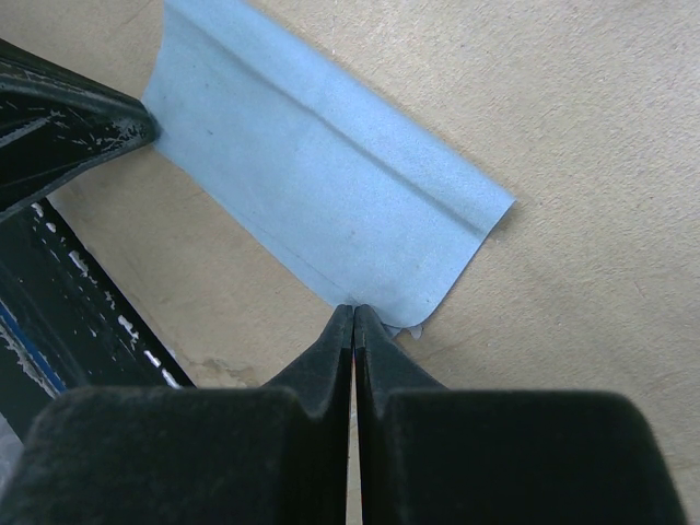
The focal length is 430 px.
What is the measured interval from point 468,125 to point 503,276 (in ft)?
0.156

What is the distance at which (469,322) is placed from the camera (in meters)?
0.140

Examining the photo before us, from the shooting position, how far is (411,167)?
13.5cm

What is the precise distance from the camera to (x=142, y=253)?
185 mm

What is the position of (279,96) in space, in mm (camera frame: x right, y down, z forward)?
(-27, -59, 147)

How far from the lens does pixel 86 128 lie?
0.477 ft

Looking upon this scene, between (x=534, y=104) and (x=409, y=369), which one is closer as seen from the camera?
(x=409, y=369)

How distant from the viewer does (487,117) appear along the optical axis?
5.00 inches

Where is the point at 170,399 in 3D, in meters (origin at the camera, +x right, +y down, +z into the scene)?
(-0.015, 0.011, 0.034)

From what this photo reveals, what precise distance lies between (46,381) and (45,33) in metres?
0.161

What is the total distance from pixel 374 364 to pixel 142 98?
0.480 feet

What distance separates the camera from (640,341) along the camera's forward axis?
0.124m

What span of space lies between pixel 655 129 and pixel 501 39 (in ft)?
0.159

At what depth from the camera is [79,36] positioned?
0.573 ft

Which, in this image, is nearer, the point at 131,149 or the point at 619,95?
the point at 619,95

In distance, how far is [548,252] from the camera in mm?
128

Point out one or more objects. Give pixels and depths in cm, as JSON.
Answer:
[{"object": "cloth", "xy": [317, 175], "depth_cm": 14.8}]

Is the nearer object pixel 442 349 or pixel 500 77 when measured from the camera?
pixel 500 77
